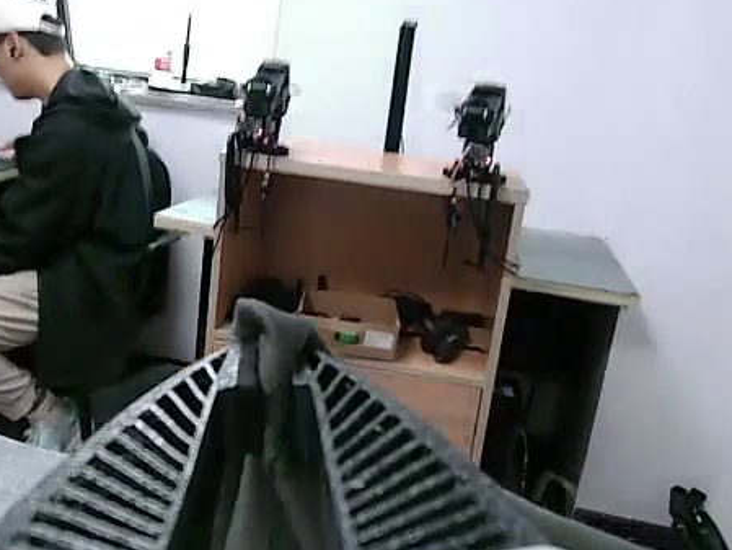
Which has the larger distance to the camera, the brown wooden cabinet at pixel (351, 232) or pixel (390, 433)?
brown wooden cabinet at pixel (351, 232)
